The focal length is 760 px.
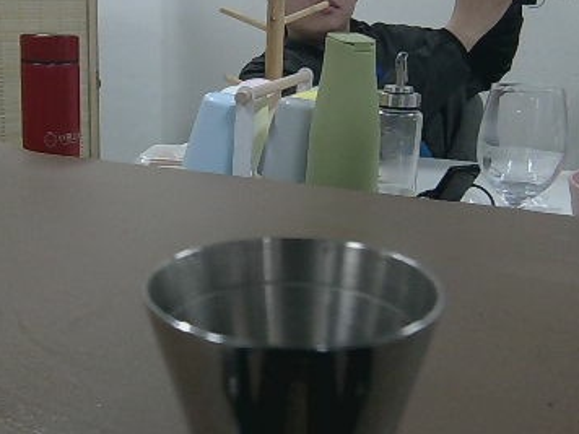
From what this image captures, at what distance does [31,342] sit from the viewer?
365 millimetres

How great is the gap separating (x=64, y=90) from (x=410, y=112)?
1.261 ft

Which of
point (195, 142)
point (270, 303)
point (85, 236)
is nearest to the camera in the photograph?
point (270, 303)

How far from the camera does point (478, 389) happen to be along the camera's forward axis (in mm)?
347

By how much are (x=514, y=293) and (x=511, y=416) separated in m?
0.14

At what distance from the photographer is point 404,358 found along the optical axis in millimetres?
139

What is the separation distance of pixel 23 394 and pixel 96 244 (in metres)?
0.20

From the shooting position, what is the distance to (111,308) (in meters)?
0.41

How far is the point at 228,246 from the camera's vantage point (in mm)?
179

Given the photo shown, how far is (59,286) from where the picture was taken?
434 mm

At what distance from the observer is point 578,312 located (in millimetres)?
435

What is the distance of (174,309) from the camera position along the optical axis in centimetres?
16.2

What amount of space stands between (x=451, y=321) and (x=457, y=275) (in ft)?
0.23

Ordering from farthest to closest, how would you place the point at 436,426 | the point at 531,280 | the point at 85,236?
1. the point at 85,236
2. the point at 531,280
3. the point at 436,426

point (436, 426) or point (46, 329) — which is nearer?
point (436, 426)

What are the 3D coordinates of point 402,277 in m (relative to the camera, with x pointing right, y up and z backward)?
(0.025, -0.013, -0.170)

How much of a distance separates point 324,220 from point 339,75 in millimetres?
184

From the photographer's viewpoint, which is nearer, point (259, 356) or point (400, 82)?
point (259, 356)

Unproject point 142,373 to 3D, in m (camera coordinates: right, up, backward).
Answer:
(-0.067, -0.070, -0.344)

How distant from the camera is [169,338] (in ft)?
0.47

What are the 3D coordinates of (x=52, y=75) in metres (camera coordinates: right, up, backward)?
(-0.250, 0.149, -0.775)

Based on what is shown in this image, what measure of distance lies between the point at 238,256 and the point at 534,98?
1.828ft
